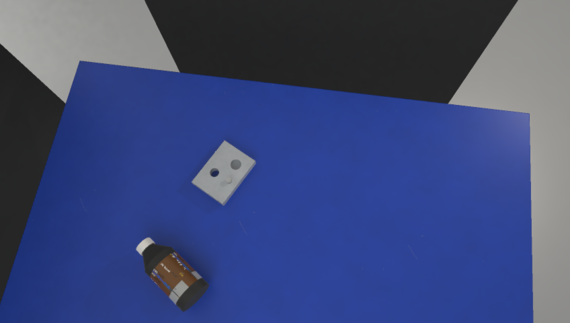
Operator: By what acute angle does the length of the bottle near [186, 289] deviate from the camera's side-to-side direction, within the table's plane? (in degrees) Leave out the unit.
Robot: 43
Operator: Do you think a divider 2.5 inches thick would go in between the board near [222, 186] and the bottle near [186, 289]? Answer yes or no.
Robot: Yes
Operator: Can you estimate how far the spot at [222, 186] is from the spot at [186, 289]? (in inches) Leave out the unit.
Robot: 7.5
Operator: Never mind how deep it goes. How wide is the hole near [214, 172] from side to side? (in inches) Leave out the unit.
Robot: 0.7
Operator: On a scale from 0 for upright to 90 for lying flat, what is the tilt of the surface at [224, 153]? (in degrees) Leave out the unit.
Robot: 90
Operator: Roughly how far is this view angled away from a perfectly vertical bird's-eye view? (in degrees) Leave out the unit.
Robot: 19
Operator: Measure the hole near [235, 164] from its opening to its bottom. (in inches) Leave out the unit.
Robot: 0.5
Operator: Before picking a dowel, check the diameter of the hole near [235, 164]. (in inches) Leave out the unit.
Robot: 0.8
